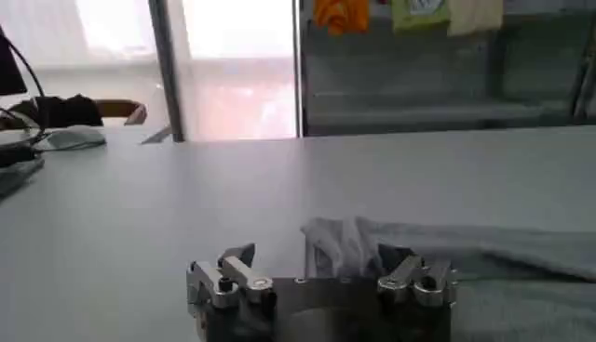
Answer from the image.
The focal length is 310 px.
Give me the range from the camera to the point at (x=413, y=211). (in centimetres)

Approximately 32.7 cm.

Give me the range from the camera to the point at (x=196, y=244). (in centimetres)

It's about 28.5 cm away.

Let me know the depth of the point at (x=341, y=167). (in centimetres)

45.5 cm.

Camera distance of the point at (x=453, y=228)? (in centimetres)

I'd say 29.3 cm.

